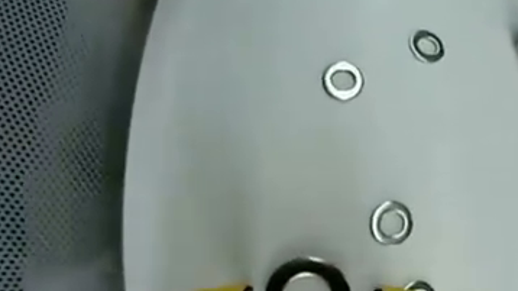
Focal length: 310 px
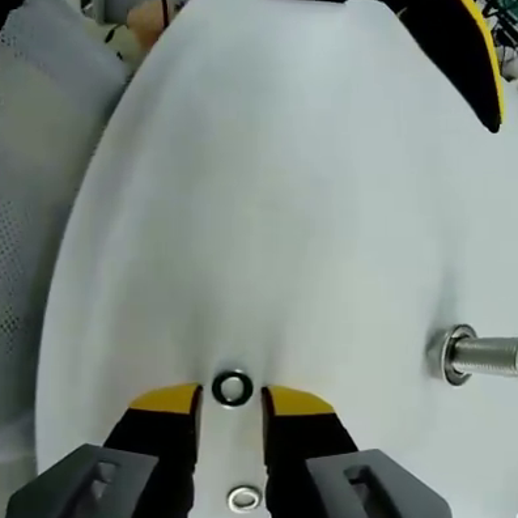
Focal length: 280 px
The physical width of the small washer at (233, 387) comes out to 2cm.
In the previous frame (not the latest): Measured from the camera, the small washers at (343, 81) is 14cm away.
